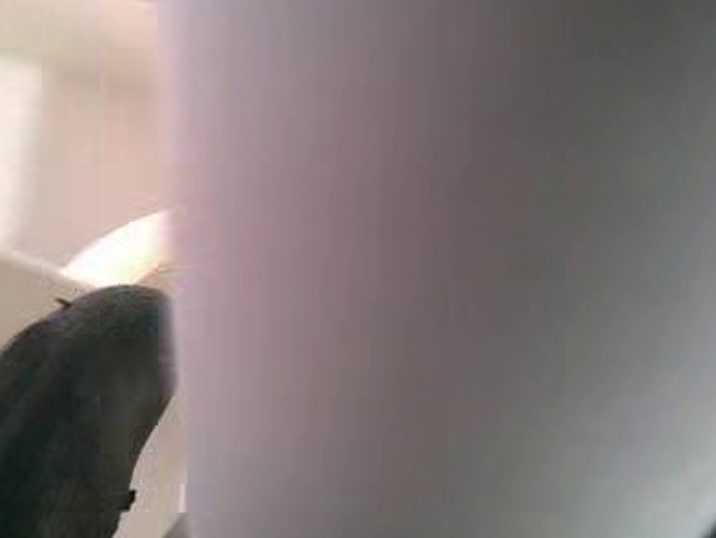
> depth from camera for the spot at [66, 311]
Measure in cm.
8.1
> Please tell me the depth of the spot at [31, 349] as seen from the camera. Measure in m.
0.070
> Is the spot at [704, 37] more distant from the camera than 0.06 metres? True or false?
false
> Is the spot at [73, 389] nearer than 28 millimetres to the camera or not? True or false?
false
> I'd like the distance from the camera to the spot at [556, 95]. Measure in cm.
4.3
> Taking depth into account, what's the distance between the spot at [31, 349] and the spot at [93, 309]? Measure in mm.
11
